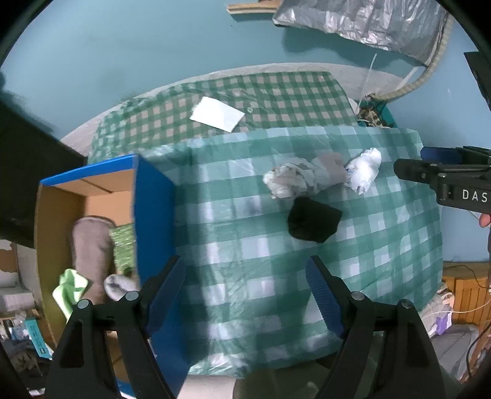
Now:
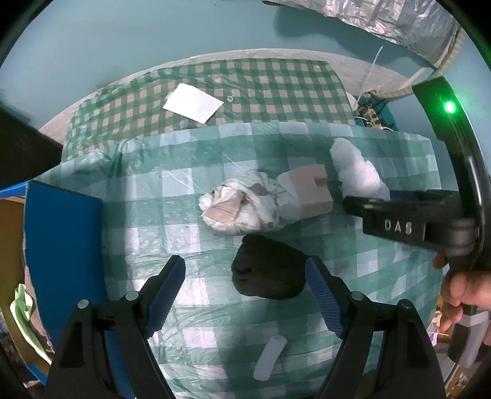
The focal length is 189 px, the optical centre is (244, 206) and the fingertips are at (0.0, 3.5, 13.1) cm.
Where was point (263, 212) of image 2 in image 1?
[308, 179]
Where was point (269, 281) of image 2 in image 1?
[316, 227]
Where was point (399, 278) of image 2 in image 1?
[403, 237]
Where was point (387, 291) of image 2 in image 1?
[396, 245]
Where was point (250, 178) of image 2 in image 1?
[296, 161]
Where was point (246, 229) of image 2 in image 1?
[298, 191]
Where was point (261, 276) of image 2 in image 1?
[311, 224]
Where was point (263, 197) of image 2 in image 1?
[307, 171]
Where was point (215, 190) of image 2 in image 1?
[275, 168]
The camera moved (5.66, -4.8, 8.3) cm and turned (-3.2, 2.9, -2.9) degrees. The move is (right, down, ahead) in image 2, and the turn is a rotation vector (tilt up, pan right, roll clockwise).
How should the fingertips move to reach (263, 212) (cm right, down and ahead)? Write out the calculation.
In image 1: (308, 179)
Lens distortion: small
With the camera's turn undone = (308, 179) rotated by (3.2, -2.9, 2.9) degrees = (300, 172)
Disparity in y = 172 - 212 = -40 px
Pixels from centre = 172 - 206 = -34 px
Depth = (focal length * move down - pixels from centre * move ahead) / disparity = (189 * (-4.8) - (-34) * 8.3) / (-40) = (-907.2 - (-282.2)) / (-40) = -625 / (-40) = 15.6 cm
Right of the camera = (x - centre x) * depth / focal length = (263 - 244) * 15.6 / 189 = 1.6 cm
Down from the camera = (y - centre y) * depth / focal length = (212 - 206) * 15.6 / 189 = 0.5 cm
Offset = (right, down, depth) - fingertips = (1.6, 0.5, 15.6) - (0.0, 3.5, 13.1) = (1.6, -3.0, 2.5) cm
Would the fingertips close on that exact spot? no
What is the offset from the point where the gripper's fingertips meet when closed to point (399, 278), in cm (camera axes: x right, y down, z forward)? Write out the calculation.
In image 1: (403, 237)
Lens distortion: too large to triangulate
Estimated depth ~ 19.0 cm
Right of the camera ~ 22.5 cm
Down from the camera ~ 10.5 cm
Offset = (right, down, depth) - fingertips = (22.5, 10.5, 19.0) - (0.0, 3.5, 13.1) = (22.5, 7.0, 5.9) cm
Would the fingertips close on that exact spot? no
